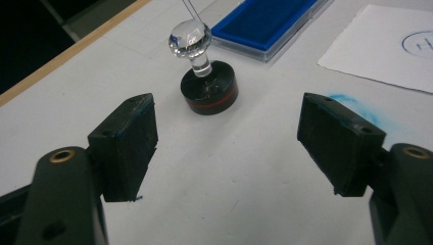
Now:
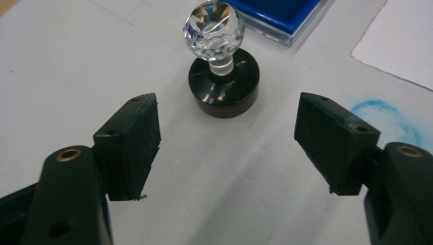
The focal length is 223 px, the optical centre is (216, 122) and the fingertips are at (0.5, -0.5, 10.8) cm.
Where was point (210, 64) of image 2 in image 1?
[194, 70]
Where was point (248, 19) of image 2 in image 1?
[233, 45]
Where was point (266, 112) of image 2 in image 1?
[242, 109]
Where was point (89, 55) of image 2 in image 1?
[116, 80]
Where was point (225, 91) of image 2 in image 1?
[207, 89]
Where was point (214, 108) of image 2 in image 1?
[199, 103]
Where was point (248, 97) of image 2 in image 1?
[226, 93]
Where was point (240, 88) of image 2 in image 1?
[218, 86]
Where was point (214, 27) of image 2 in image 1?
[189, 34]
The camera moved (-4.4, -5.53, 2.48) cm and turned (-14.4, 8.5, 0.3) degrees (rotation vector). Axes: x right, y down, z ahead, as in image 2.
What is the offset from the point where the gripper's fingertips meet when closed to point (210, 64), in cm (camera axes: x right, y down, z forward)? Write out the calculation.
Same point in image 1: (194, 70)
Lens distortion: small
Without the rotation = (194, 70) rotated by (14.4, -8.5, -0.3) degrees = (155, 3)
Shift in y = 3 - 64 = -61 px
Pixels from centre = 3 - 122 = -119 px
Depth = (focal length * move down - pixels from centre * move ahead) / shift = (223 * (-5.53) - (-119) * 2.48) / (-61) = (-1233.19 - (-295.12)) / (-61) = -938.07 / (-61) = 15.4 cm
Right of the camera = (x - centre x) * depth / focal length = (210 - 216) * 15.4 / 223 = -0.4 cm
Down from the camera = (y - centre y) * depth / focal length = (64 - 122) * 15.4 / 223 = -4.0 cm
Offset = (right, down, depth) - fingertips = (-0.4, -4.0, 15.4) - (0.5, -0.5, 10.8) = (-0.9, -3.5, 4.6) cm
Between the fingers? no
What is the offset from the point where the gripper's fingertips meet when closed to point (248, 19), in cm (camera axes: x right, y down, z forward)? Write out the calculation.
Same point in image 1: (233, 45)
Lens distortion: small
Without the rotation = (233, 45) rotated by (14.4, -8.5, -0.3) degrees = (199, -25)
Shift in x = 199 - 248 = -49 px
Pixels from centre = 199 - 216 = -17 px
Depth = (focal length * move right - pixels from centre * move ahead) / shift = (223 * (-4.4) - (-17) * 2.48) / (-49) = (-981.2 - (-42.16)) / (-49) = -939.04 / (-49) = 19.2 cm
Right of the camera = (x - centre x) * depth / focal length = (248 - 216) * 19.2 / 223 = 2.8 cm
Down from the camera = (y - centre y) * depth / focal length = (19 - 122) * 19.2 / 223 = -8.9 cm
Offset = (right, down, depth) - fingertips = (2.8, -8.9, 19.2) - (0.5, -0.5, 10.8) = (2.3, -8.4, 8.4) cm
Between the fingers? no
